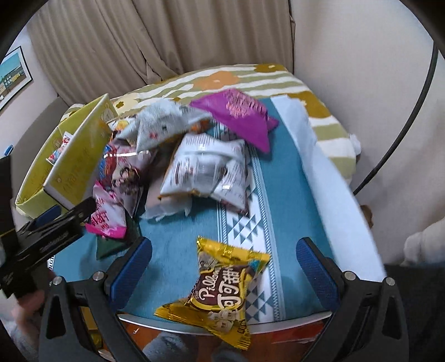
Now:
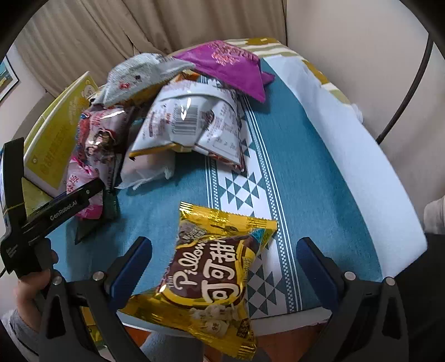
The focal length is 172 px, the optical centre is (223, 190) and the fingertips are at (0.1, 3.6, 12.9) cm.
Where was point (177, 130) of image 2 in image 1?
[197, 181]
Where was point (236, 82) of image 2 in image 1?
[246, 133]
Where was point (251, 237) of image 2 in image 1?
[250, 266]
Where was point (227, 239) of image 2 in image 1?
[234, 268]
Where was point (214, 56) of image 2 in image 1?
[228, 107]
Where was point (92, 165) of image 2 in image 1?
[117, 194]
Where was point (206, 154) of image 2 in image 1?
[219, 200]
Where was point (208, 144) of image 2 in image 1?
[221, 193]
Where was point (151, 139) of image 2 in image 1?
[177, 186]
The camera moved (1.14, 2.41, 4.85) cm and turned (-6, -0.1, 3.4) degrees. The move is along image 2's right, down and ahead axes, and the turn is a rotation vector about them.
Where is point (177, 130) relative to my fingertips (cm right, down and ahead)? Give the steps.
Same point in image 1: (197, 181)
Lens distortion: too large to triangulate
Depth: about 14.1 cm
Right of the camera: about -4.1 cm
Down from the camera: about -5.3 cm
From the fingertips = (right, down, depth) - fingertips = (-4.1, -5.3, 14.1) - (0.1, 3.6, 12.9) = (-4.2, -8.9, 1.2) cm
Between the fingers? no
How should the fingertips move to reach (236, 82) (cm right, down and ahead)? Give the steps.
Same point in image 1: (246, 133)
Lens distortion: too large to triangulate
Depth: about 17.6 cm
Right of the camera: about 1.6 cm
Down from the camera: about -13.0 cm
From the fingertips = (right, down, depth) - fingertips = (1.6, -13.0, 17.6) - (0.1, 3.6, 12.9) = (1.5, -16.6, 4.7) cm
Between the fingers? no
